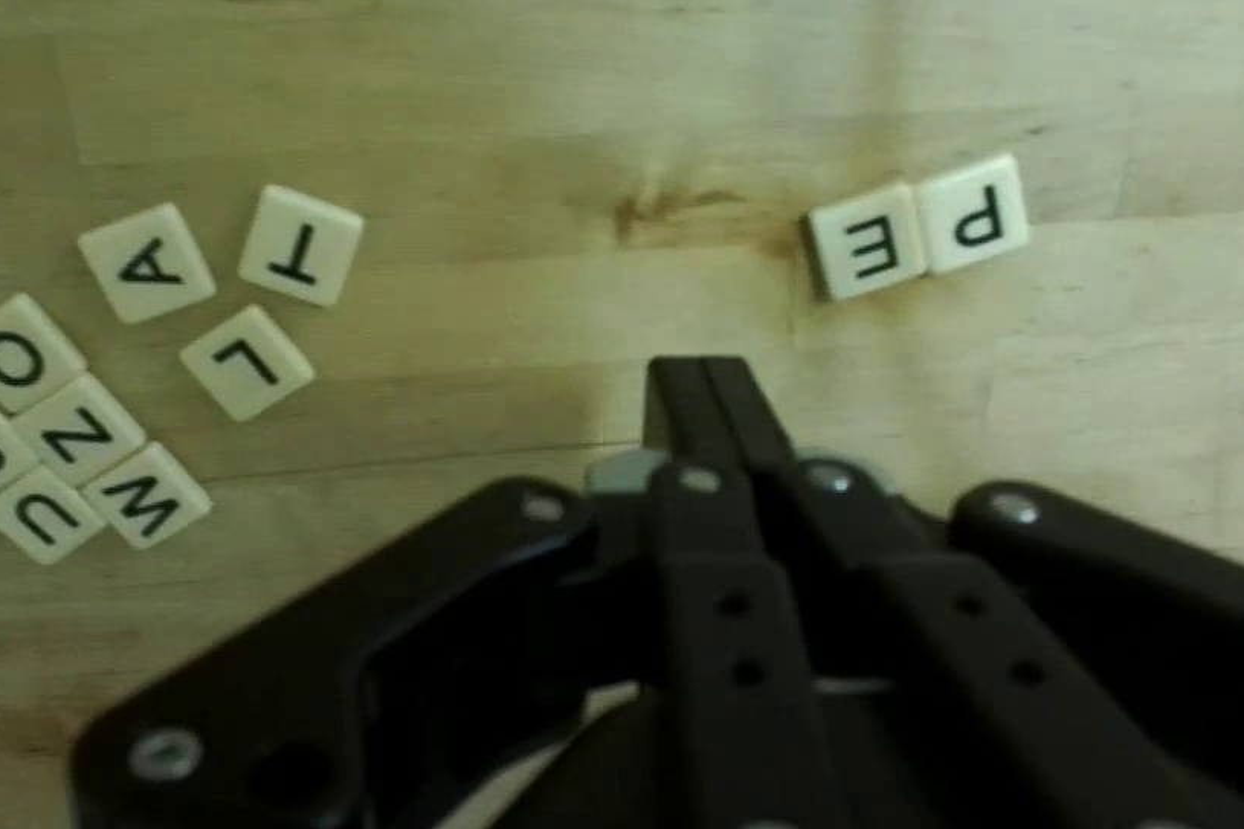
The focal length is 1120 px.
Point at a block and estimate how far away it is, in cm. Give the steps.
Position in the image: (145, 263)
Endpoints: (99, 287), (197, 243)
Apparent size = √((197 − 99)² + (287 − 243)²) = 107 px
Physical size ≈ 2.0 cm
Depth = focal length × physical size ÷ apparent size = 1120 × 2.0 ÷ 107 = 20.9 cm
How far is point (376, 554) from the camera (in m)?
0.113
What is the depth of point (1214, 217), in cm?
21.1
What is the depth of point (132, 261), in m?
0.203
